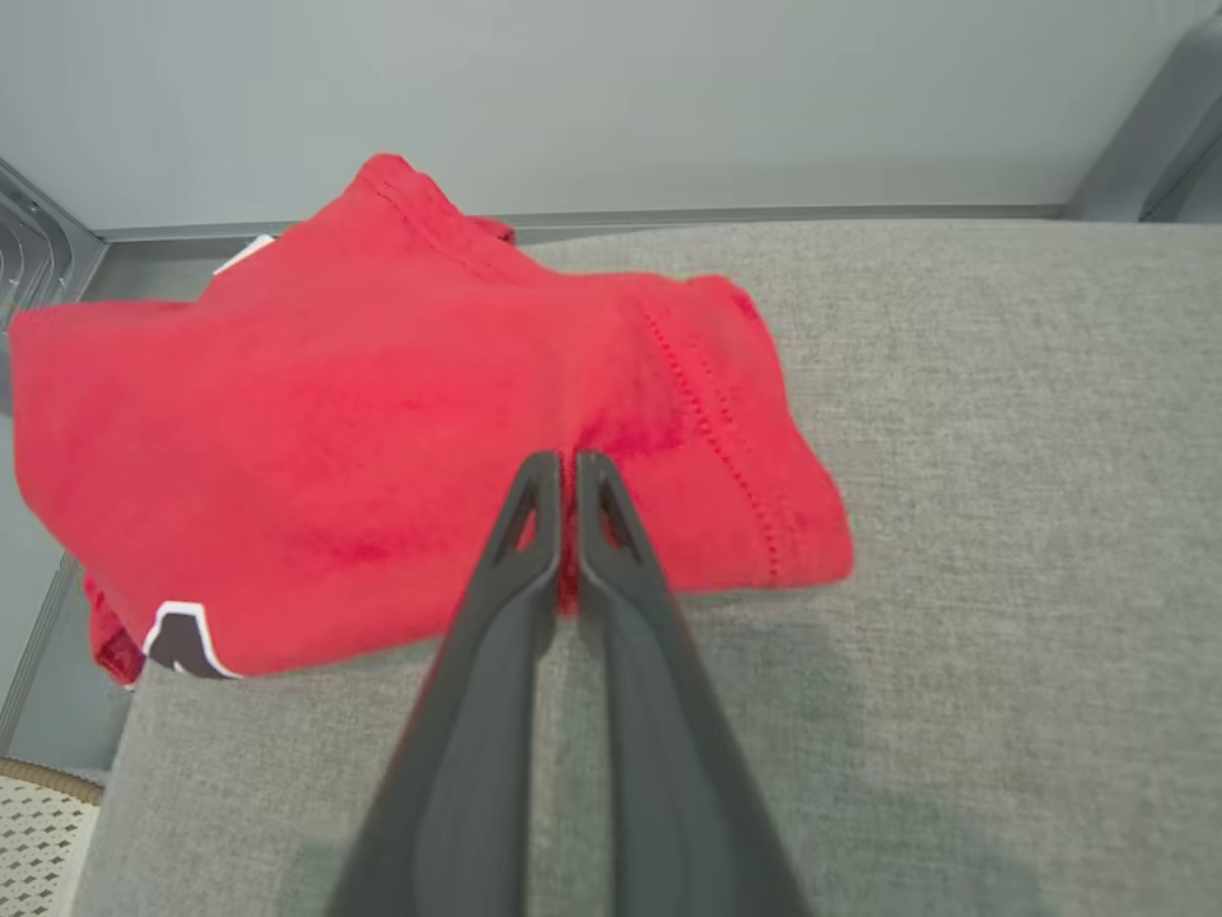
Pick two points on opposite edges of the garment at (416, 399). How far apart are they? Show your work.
True size ≈ 20.8 cm
Endpoints: (16, 465), (773, 341)
Size in pixels = √((773 − 16)² + (465 − 341)²) = 767 px
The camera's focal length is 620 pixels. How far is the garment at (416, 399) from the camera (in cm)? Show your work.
Depth = focal length × true size / size in pixels = 620 × 20.8 / 767 = 16.8 cm
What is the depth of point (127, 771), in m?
0.163
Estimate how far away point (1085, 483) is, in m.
0.130
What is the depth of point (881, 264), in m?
0.170
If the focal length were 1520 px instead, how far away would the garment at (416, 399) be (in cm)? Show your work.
Depth = focal length × true size / size in pixels = 1520 × 20.8 / 767 = 41.2 cm
